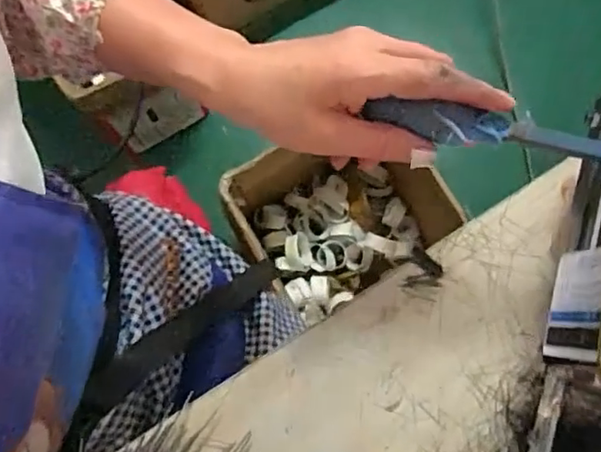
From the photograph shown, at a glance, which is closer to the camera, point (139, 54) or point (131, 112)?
point (139, 54)

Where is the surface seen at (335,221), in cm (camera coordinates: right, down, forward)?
(6.3, -0.8, 102.2)

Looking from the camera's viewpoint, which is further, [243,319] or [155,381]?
[243,319]

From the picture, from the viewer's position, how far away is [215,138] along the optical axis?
1.106m

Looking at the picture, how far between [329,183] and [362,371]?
646 mm

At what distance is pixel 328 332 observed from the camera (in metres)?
0.388

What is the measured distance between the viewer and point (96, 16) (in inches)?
12.69

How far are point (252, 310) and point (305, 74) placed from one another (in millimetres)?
260

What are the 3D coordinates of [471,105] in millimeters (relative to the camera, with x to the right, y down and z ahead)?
(90, -63, 294)

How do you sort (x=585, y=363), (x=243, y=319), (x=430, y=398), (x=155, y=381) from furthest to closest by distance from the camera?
(x=243, y=319) > (x=155, y=381) > (x=430, y=398) > (x=585, y=363)

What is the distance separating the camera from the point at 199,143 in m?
1.095

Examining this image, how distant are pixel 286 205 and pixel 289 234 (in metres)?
0.064

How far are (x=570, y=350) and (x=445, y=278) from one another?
0.124 metres

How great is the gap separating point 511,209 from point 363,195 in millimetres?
636

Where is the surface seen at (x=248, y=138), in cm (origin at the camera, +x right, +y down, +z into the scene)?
(-10.1, -16.9, 110.7)

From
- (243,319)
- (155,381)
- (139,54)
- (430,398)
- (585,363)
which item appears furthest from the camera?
(243,319)

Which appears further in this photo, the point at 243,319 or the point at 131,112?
the point at 131,112

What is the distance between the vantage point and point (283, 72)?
29.7cm

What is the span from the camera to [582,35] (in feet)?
4.126

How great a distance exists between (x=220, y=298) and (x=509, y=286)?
0.240 m

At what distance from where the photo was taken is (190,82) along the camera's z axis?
315mm

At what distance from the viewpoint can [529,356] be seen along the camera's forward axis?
37.7 centimetres

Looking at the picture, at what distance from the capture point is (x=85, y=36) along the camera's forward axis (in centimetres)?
32.9
